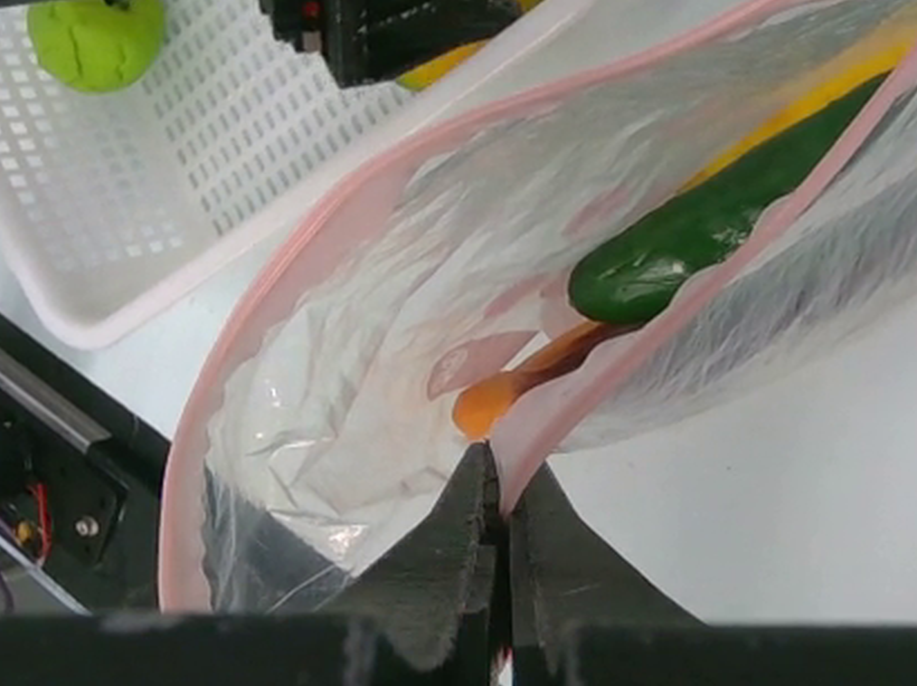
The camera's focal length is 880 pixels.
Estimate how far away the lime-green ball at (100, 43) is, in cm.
44.3
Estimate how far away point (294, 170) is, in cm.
48.9
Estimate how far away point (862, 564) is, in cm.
41.1
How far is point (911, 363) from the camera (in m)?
0.39
